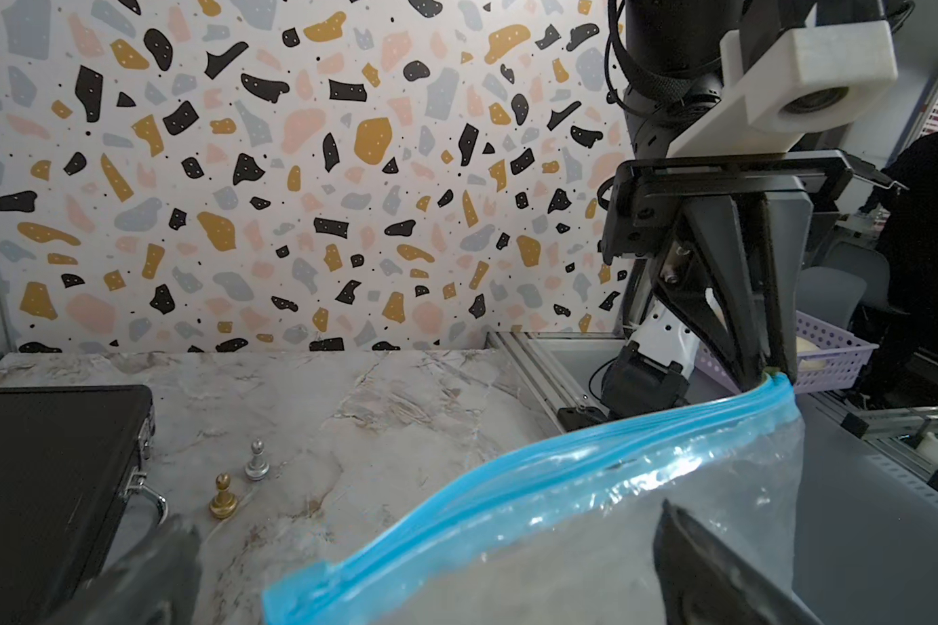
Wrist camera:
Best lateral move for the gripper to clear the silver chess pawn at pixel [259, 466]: right.
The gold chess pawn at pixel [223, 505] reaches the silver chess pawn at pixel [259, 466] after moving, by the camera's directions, 17 mm right, 17 mm up and 45 mm forward.
